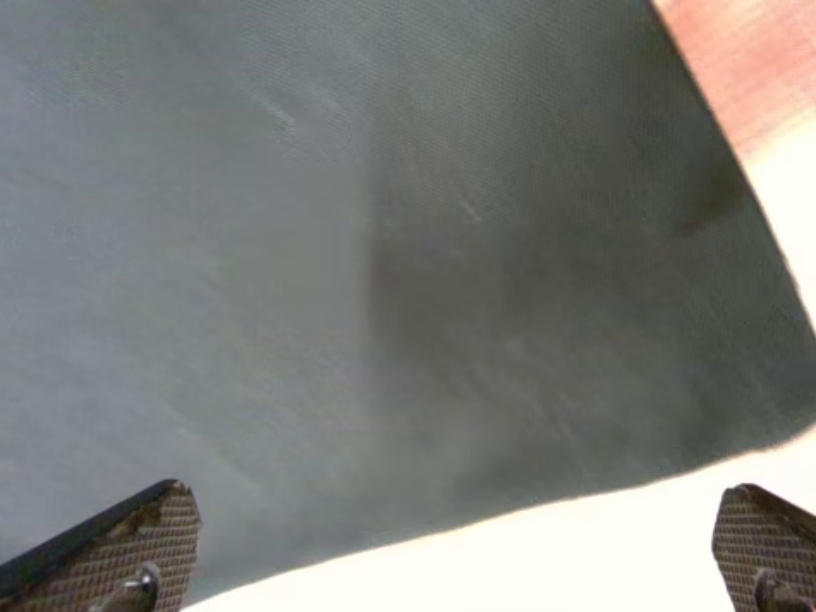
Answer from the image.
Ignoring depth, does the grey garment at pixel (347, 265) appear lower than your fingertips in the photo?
no
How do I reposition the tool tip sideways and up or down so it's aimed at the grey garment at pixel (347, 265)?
0.030 meters left / 0.018 meters up
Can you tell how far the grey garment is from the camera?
0.154 meters
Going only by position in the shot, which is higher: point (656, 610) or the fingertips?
the fingertips
